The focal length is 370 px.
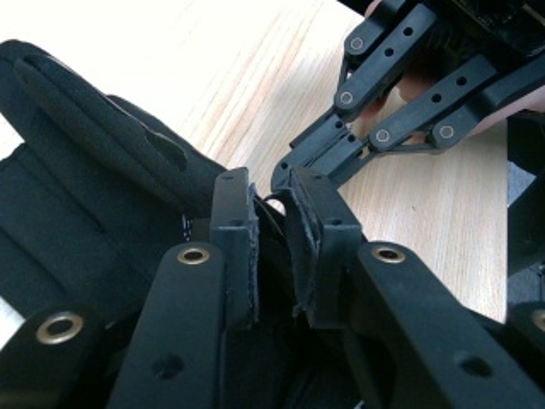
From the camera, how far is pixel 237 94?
0.216 m

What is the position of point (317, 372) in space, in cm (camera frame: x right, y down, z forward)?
(1.8, 6.7, 15.0)

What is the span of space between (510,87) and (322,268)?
104 mm

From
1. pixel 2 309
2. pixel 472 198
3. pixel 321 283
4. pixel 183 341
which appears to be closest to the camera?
pixel 183 341

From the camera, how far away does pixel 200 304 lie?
0.061 meters

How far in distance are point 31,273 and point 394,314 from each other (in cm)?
12.2

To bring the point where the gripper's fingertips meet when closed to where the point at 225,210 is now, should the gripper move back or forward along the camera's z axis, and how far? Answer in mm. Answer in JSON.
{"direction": "back", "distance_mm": 23}

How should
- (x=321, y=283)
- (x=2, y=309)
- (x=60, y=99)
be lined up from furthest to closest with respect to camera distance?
(x=60, y=99), (x=2, y=309), (x=321, y=283)

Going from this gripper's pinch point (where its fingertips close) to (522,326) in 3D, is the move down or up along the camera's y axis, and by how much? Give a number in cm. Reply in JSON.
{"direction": "down", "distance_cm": 1.7}

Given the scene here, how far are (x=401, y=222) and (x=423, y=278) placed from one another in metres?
0.153

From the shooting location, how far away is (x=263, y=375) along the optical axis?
0.141m

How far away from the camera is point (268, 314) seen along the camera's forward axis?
0.510 feet

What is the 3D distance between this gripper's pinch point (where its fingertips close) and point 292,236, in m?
0.011

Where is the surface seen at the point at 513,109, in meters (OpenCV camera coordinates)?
(0.101, -0.040, 0.165)

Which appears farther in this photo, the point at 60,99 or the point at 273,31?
the point at 273,31

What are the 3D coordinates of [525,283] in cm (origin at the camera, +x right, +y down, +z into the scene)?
(74.7, 23.6, 115.6)

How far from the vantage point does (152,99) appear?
190 mm

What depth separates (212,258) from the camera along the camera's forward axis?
0.241ft

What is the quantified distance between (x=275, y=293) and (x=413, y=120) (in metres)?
0.089

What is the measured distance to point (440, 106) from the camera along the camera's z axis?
142 mm

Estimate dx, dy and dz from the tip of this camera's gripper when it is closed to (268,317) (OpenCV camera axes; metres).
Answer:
(-0.003, 0.045, 0.043)

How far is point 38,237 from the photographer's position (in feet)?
0.428

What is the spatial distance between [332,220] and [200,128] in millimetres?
128

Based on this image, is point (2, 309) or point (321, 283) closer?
point (321, 283)

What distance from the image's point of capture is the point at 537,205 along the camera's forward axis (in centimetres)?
38.4

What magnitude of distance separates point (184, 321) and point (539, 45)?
0.490 feet

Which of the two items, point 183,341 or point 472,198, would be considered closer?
point 183,341
